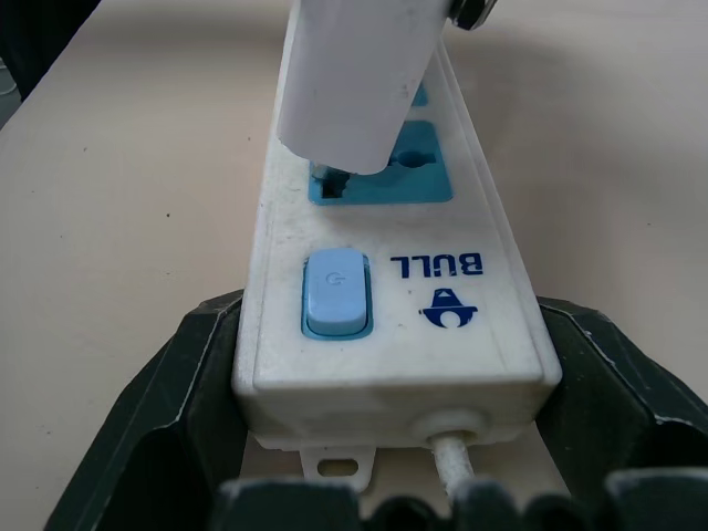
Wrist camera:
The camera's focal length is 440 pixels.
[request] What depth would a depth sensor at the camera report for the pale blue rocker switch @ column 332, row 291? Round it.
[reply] 8 centimeters
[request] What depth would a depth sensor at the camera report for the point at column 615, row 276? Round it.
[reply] 14 centimeters
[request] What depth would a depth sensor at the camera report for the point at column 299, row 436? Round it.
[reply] 8 centimeters
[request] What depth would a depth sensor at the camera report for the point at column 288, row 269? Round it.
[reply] 9 centimeters
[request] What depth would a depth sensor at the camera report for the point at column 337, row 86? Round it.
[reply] 8 centimeters
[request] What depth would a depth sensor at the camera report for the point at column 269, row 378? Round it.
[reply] 7 centimeters
